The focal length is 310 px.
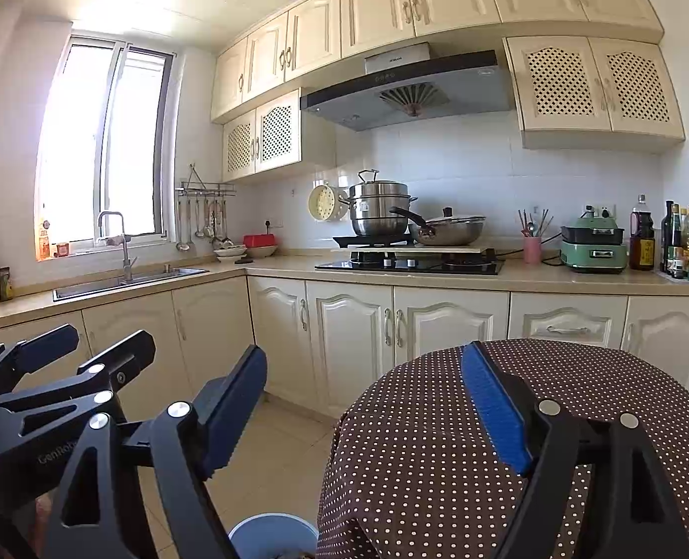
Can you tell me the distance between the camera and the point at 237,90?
1625 millimetres

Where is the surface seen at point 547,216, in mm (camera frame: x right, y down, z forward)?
(923, -282, 1161)

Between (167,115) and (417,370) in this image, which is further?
(167,115)

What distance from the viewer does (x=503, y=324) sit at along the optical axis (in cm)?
87.9

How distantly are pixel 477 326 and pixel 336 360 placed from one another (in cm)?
63.1

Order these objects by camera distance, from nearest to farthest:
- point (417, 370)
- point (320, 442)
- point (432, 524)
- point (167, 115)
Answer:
point (432, 524) → point (417, 370) → point (320, 442) → point (167, 115)

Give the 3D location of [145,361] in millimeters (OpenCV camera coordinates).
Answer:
(-101, 42, 128)

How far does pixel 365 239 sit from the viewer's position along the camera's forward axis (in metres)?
1.360

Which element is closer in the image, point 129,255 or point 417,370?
point 417,370

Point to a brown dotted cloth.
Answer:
[562, 397]

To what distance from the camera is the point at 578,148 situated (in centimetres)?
100.7

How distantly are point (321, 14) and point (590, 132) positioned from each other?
1.430 metres

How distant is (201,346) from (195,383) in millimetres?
187

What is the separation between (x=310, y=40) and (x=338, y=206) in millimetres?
998

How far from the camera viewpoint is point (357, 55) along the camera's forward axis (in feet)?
3.749

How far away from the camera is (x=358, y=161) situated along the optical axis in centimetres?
171.4

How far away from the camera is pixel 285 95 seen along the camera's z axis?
1548 mm

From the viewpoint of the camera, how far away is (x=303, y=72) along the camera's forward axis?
51.72 inches
